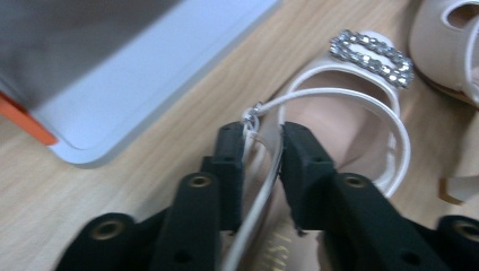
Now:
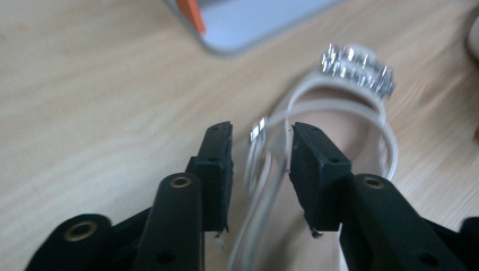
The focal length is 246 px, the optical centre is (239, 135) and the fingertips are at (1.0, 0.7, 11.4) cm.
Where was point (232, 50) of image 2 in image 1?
[113, 149]
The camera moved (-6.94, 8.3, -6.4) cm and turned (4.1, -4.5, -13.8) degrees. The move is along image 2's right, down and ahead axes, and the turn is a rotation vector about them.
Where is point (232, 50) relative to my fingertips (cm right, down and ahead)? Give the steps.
Match in image 1: (113, 149)
Lens distortion: small
Corrected for the turn = (113, 149) rotated by (-4.1, 4.5, 13.8) degrees = (134, 139)
Shift in x = 134 - 232 = -98 px
Pixels from centre = 134 - 239 = -105 px
Depth = (focal length * move right - pixels from centre * move ahead) / shift = (246 * (-6.94) - (-105) * (-6.4)) / (-98) = (-1707.24 - 672) / (-98) = -2379.24 / (-98) = 24.3 cm
Right of the camera = (x - centre x) * depth / focal length = (232 - 239) * 24.3 / 246 = -0.7 cm
Down from the camera = (y - centre y) * depth / focal length = (50 - 135) * 24.3 / 246 = -8.4 cm
Offset = (right, down, depth) - fingertips = (-0.7, -8.4, 24.3) - (1.0, 0.7, 11.4) = (-1.7, -9.1, 12.9) cm
Would closing now pinch that exact spot? no
